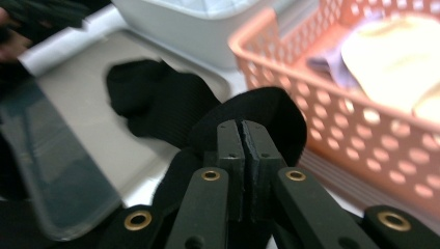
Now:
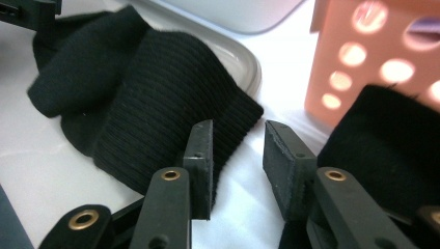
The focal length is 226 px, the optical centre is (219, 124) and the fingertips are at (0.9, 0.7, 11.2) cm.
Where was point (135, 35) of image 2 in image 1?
[163, 73]
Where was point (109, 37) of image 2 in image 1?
[147, 72]
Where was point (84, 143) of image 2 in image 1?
[139, 134]
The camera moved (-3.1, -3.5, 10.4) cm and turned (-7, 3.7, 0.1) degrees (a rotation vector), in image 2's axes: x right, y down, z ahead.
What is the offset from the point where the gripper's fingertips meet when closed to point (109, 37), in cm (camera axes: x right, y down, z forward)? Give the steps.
Match in image 1: (147, 72)
Lens distortion: small, but the point shifts too little to triangulate reliably
Estimated depth ~ 12.7 cm
Right of the camera = (x - centre x) * depth / focal length = (109 - 219) * 12.7 / 226 = -6.2 cm
Down from the camera = (y - centre y) * depth / focal length = (37 - 124) * 12.7 / 226 = -4.9 cm
From the fingertips = (right, down, depth) - fingertips = (-6.2, -4.9, 12.7) - (0.9, 0.7, 11.2) = (-7.1, -5.6, 1.5) cm
Between the fingers? no
